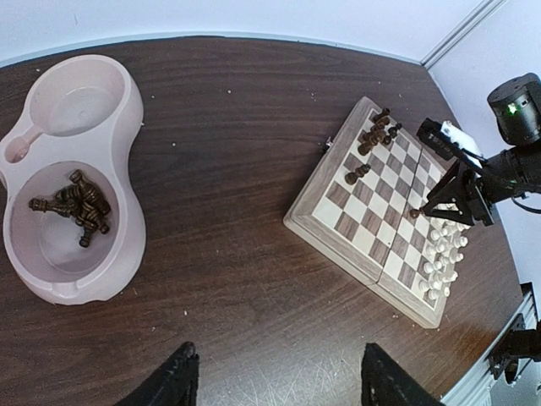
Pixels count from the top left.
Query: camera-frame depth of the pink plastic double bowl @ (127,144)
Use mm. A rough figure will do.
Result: about 297 mm
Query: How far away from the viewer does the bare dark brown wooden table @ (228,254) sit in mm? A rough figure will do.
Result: about 314 mm
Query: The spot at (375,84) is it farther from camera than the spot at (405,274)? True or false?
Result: true
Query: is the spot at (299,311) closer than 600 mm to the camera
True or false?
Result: true
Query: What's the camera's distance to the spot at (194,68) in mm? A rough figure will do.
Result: about 385 mm
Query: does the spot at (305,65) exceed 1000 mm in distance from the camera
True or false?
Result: false
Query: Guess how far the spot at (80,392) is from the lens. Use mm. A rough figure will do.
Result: about 204 mm
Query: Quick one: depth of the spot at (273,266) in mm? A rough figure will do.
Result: about 329 mm
